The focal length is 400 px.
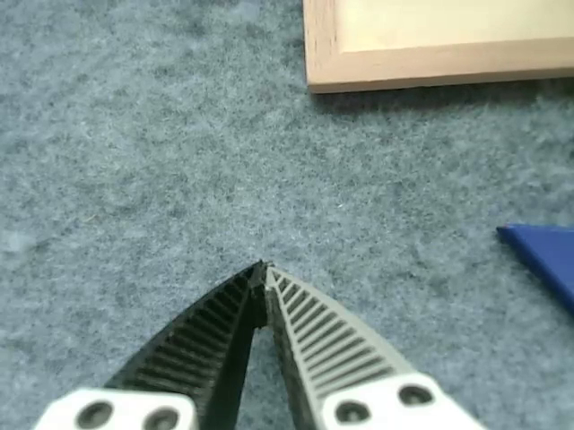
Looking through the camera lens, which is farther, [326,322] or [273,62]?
[273,62]

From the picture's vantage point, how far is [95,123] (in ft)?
0.452

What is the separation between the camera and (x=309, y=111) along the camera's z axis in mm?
134

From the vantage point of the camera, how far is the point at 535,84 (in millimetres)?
129

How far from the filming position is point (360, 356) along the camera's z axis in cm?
8.5

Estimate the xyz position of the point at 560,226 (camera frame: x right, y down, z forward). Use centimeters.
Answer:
(8.4, 0.3, 12.6)

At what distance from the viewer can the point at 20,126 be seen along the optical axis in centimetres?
14.0

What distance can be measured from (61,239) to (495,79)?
0.149m

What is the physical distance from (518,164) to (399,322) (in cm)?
6.2

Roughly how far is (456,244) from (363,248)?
29mm

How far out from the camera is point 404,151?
5.14 inches

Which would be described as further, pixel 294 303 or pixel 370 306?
pixel 370 306

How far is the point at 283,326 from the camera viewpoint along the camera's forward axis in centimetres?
9.9

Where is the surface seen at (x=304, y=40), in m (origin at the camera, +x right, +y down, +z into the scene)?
(0.006, -0.058, 0.134)

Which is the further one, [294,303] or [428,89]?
[428,89]

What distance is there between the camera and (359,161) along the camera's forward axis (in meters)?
0.131

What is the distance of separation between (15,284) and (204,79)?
0.093m

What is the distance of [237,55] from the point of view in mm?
136

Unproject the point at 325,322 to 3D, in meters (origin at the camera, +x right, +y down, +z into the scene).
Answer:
(0.009, 0.025, 0.097)

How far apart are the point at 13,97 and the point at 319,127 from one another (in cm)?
10.7

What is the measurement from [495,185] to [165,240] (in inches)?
4.21
